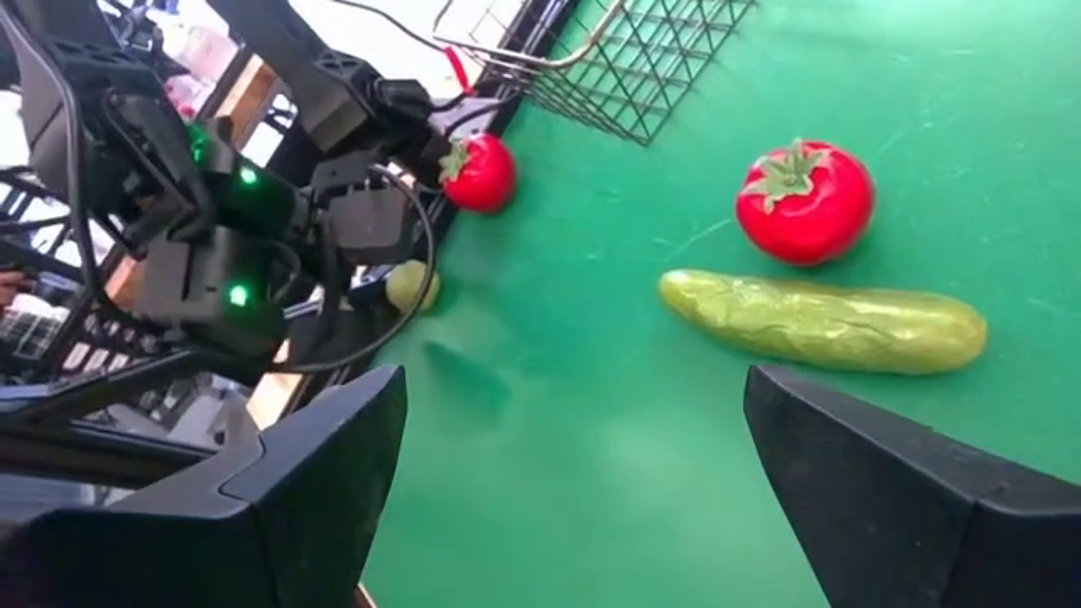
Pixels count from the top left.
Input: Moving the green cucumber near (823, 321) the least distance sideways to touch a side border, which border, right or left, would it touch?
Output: Right.
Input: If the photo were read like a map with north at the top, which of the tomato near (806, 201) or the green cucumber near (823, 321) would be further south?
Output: The green cucumber.
